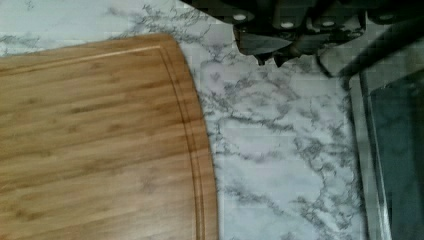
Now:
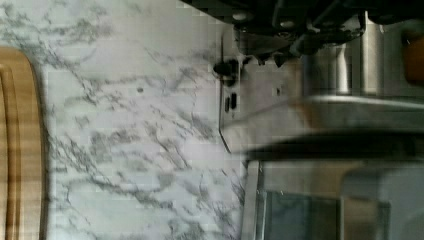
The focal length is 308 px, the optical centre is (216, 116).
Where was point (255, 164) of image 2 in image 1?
[355, 77]
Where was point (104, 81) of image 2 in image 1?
[222, 45]
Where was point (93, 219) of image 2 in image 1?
[240, 143]
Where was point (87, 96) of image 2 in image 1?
[214, 58]
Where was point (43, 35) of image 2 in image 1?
[174, 21]
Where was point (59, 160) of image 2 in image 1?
[207, 106]
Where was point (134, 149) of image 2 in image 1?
[255, 90]
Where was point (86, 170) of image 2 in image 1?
[227, 110]
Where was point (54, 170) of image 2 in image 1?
[206, 114]
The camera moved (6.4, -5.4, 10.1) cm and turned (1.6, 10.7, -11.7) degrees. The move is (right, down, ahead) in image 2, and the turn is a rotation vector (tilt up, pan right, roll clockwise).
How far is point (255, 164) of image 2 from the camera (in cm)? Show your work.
Same point in image 1: (355, 77)
Lens distortion: small
Without the rotation = (355, 77) rotated by (-1.6, -10.7, 11.7) degrees = (294, 109)
Disparity in y = 109 - 164 = -55 px
Pixels from centre = 109 - 116 = -7 px
Depth = (focal length * move down - pixels from centre * move ahead) / disparity = (308 * (-5.4) - (-7) * 10.1) / (-55) = (-1663.2 - (-70.7)) / (-55) = -1592.5 / (-55) = 29.0 cm
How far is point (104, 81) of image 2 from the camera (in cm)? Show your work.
Same point in image 1: (222, 45)
Lens distortion: small
Without the rotation = (222, 45) rotated by (-1.6, -10.7, 11.7) degrees = (178, 50)
Disparity in x = 178 - 104 = 74 px
Pixels from centre = 178 - 216 = -38 px
Depth = (focal length * move right - pixels from centre * move ahead) / disparity = (308 * 6.4 - (-38) * 10.1) / 74 = (1971.2 - (-383.8)) / 74 = 2355 / 74 = 31.8 cm
